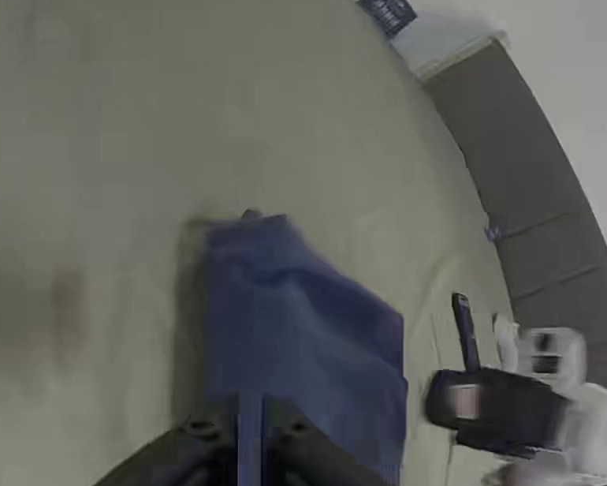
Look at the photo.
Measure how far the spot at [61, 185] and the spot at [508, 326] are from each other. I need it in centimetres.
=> 95.0 centimetres
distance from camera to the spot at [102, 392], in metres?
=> 0.189 metres
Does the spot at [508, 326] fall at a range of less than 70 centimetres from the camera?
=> No
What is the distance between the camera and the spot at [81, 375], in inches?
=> 7.2 inches
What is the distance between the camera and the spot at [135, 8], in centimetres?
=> 30.3 centimetres
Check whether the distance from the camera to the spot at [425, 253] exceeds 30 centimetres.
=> Yes
